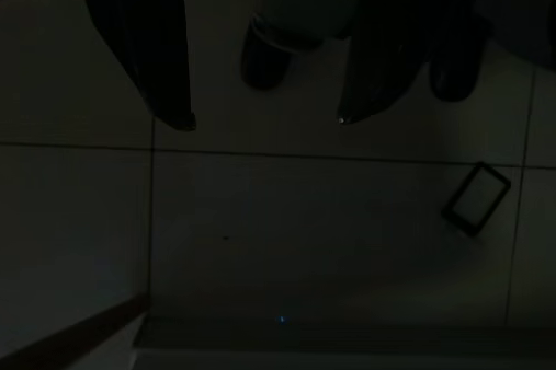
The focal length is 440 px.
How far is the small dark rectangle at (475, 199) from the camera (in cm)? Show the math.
Physical size ≈ 10.7 cm
Opposite edges: (457, 226), (496, 170)
Apparent size = √((496 - 457)² + (226 - 170)²) = 68 px
Depth = focal length · physical size / apparent size = 440 · 10.7 / 68 = 69.2 cm
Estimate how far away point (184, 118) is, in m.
0.11
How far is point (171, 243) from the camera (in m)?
0.70
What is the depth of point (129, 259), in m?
0.71
